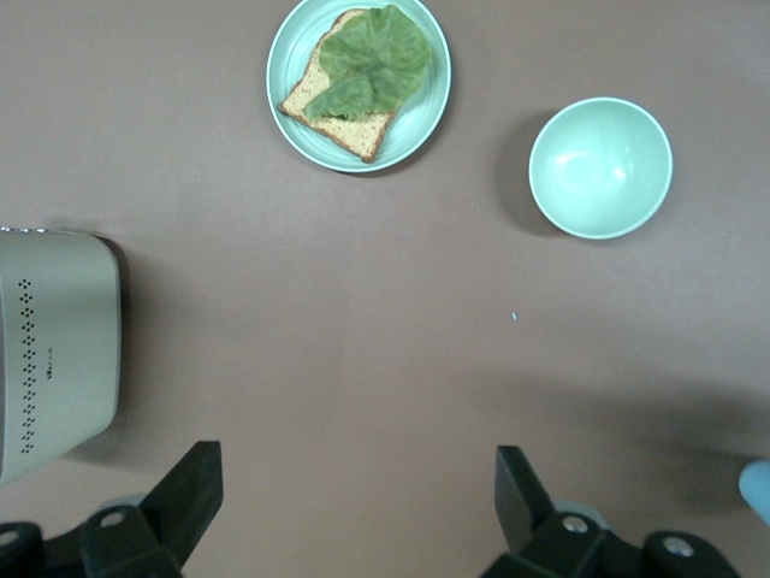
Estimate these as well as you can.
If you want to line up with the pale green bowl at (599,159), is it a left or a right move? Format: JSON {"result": "right"}
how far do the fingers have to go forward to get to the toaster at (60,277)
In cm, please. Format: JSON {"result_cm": 31}
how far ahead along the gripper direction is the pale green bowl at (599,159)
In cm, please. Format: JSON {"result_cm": 34}
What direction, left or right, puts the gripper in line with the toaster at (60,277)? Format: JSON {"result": "left"}
